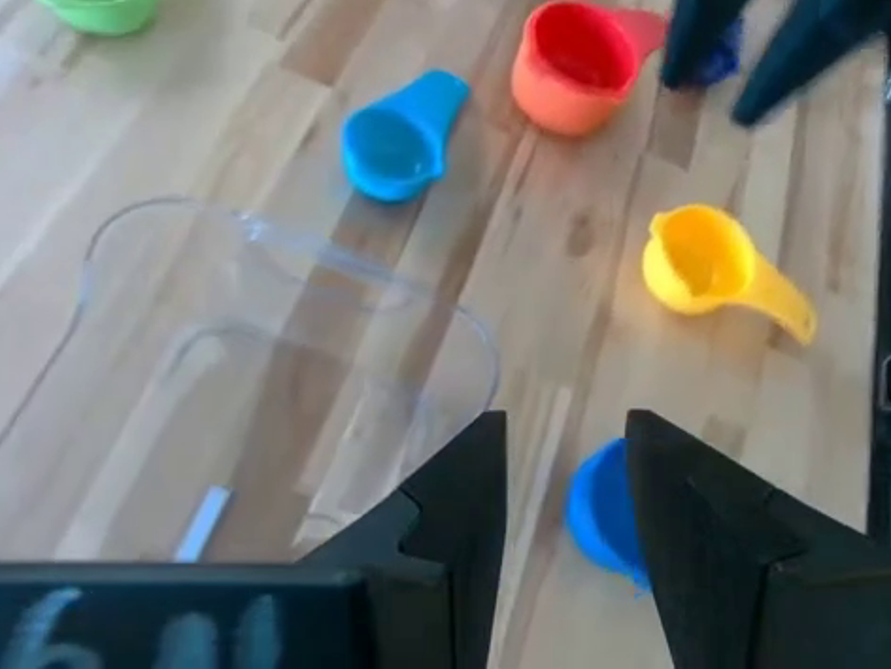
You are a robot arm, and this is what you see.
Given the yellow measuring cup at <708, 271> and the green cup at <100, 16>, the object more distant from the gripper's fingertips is the green cup.
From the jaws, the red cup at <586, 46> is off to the right as seen in the photo.
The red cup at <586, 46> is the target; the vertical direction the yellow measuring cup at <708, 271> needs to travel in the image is up.
